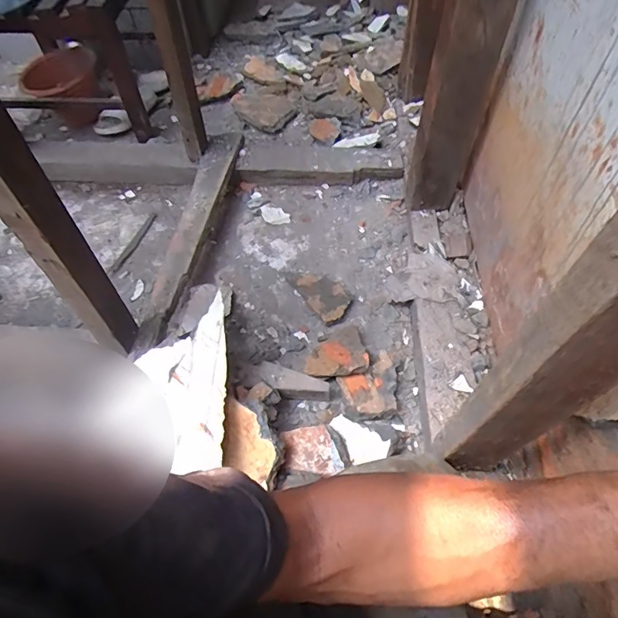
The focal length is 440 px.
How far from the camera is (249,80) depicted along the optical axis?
162.9 cm

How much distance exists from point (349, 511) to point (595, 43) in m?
0.70

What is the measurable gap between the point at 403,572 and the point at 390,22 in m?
1.97

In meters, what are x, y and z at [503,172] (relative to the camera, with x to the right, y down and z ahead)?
(0.408, -0.286, 0.909)

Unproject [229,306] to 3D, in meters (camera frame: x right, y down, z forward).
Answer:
(-0.190, -0.006, 1.061)

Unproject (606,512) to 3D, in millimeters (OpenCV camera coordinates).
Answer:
(188, 129, 280)

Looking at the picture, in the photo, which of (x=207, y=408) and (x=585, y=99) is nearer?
(x=585, y=99)

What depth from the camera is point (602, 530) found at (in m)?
0.28

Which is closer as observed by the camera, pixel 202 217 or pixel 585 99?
pixel 585 99

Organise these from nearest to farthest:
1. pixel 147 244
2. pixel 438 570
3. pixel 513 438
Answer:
1. pixel 438 570
2. pixel 513 438
3. pixel 147 244

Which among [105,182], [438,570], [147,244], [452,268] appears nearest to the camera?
[438,570]

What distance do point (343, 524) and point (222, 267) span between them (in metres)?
0.95

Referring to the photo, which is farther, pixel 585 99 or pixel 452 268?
pixel 452 268

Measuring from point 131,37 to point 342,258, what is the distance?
125.0 cm

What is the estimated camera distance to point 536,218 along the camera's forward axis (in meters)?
0.78

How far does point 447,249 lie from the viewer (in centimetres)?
113.2

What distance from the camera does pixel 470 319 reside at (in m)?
1.00

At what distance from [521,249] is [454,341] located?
0.814ft

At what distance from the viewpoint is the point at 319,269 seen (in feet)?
3.86

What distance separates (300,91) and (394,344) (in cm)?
105.7

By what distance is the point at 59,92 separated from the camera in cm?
139.0

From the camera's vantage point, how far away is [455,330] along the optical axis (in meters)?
0.99

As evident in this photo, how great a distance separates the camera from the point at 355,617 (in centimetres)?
45.7
